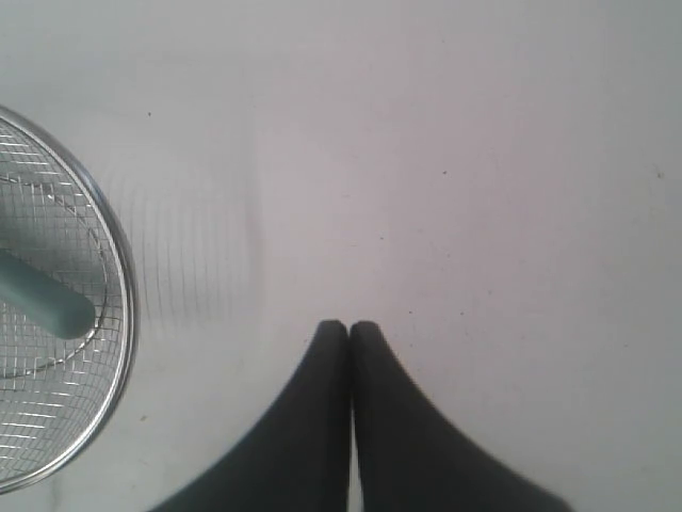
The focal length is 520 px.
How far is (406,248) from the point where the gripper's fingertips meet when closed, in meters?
0.161

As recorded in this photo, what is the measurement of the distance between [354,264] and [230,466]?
0.704ft

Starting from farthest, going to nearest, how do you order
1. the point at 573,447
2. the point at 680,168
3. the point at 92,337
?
the point at 92,337
the point at 573,447
the point at 680,168

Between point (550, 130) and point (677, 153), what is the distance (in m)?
0.060

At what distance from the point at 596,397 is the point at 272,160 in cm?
20.8

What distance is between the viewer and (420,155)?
270 mm

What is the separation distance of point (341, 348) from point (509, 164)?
192 mm

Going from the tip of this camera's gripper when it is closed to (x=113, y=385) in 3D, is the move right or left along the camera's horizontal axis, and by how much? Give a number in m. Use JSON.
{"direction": "left", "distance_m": 0.103}

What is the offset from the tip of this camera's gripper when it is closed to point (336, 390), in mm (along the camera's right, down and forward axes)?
(-2, -7, -32)

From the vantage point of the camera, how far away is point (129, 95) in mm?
285

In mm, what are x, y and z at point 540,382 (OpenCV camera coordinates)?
(104, 77, 275)

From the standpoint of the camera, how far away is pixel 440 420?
0.079 meters

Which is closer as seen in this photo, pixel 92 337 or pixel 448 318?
pixel 448 318

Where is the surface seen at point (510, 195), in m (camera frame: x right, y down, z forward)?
(0.087, -0.019, 0.266)

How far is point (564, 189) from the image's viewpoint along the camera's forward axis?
0.862 ft

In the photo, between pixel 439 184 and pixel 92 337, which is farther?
pixel 92 337

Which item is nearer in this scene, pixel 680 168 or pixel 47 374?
pixel 680 168

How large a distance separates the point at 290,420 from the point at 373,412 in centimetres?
1.3

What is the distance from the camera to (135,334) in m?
0.235

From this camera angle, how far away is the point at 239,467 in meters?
0.067

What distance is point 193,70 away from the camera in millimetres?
280

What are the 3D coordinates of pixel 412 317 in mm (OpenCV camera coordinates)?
(39, 45, 279)

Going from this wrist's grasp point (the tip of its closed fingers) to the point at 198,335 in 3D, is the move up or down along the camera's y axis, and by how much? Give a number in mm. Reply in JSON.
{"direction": "down", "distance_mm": 24}

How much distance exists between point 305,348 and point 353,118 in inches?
4.97

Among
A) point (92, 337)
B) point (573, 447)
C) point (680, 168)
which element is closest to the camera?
point (680, 168)

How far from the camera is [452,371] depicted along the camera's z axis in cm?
28.0

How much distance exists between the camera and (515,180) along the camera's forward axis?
0.265 metres
